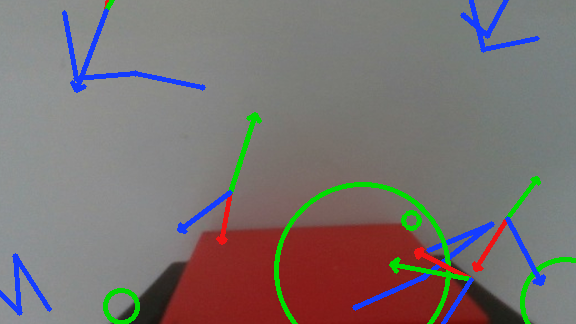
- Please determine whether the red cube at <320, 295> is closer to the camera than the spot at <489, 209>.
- Yes
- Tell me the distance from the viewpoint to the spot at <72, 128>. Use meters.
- 0.133 m
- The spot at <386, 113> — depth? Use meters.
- 0.136 m
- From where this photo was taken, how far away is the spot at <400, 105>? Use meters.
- 0.136 m
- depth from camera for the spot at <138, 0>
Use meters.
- 0.130 m
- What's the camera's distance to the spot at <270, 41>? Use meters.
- 0.132 m
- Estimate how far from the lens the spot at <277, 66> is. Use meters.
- 0.133 m
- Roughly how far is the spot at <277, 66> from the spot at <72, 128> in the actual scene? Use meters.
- 0.056 m
